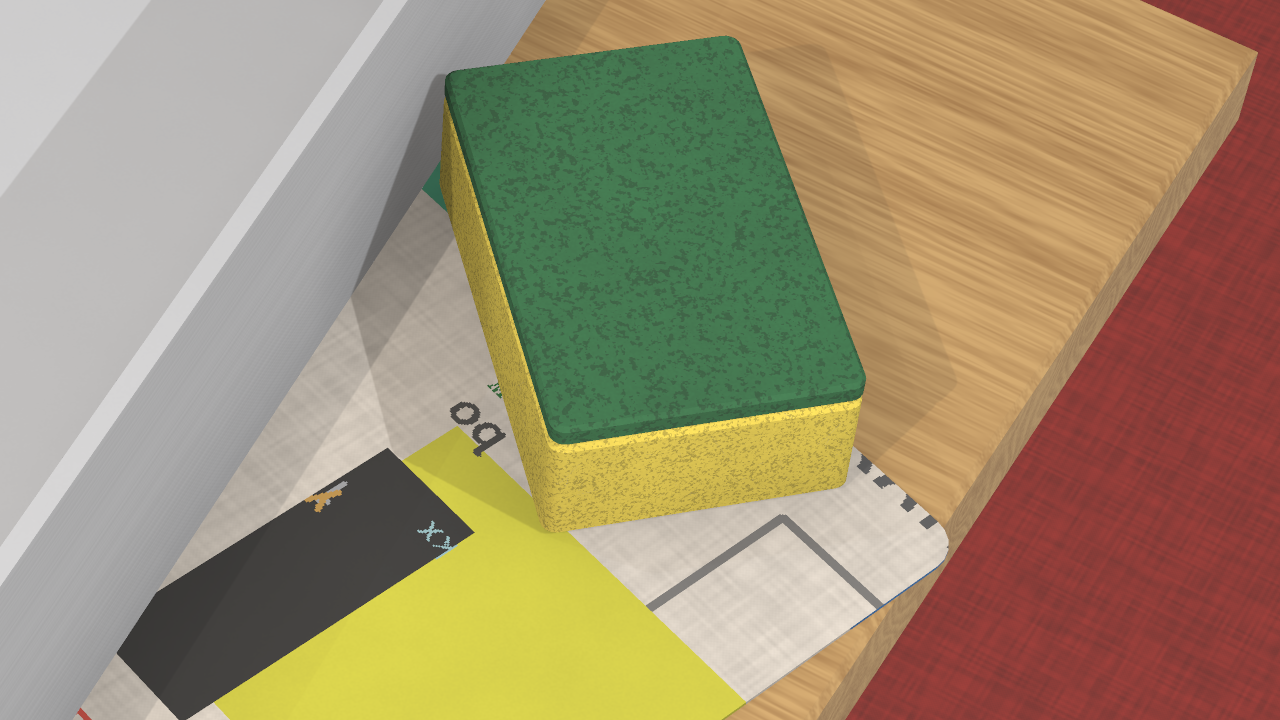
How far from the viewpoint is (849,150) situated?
2.951 feet

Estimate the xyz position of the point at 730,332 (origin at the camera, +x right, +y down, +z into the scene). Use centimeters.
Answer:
(2.0, -0.6, 80.7)

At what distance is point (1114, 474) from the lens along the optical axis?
1897mm

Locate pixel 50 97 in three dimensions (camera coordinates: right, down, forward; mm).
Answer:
(-143, -64, 885)

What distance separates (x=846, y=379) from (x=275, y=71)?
0.182 m

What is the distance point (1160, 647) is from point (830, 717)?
1.047 meters

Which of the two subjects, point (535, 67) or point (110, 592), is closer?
point (110, 592)

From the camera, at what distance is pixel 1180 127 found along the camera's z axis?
2.997 feet

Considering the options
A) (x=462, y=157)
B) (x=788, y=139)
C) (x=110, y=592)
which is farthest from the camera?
(x=788, y=139)

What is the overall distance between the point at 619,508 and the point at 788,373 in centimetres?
4.9

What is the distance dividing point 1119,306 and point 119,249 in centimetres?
118.0

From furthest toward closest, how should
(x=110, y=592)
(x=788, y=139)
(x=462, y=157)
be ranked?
1. (x=788, y=139)
2. (x=462, y=157)
3. (x=110, y=592)

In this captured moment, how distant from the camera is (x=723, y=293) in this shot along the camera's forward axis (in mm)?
814

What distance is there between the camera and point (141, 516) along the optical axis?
0.768m

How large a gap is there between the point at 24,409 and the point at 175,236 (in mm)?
62

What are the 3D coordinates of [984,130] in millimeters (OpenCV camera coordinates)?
(86, -57, 908)

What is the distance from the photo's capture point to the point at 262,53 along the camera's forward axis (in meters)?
0.900

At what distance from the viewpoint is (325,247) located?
823mm

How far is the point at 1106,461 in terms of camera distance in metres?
1.902

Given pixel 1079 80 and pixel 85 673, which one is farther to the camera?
pixel 1079 80

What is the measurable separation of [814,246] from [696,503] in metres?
0.064

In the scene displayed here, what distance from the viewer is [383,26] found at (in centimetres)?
80.8

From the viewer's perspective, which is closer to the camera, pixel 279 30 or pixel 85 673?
pixel 85 673
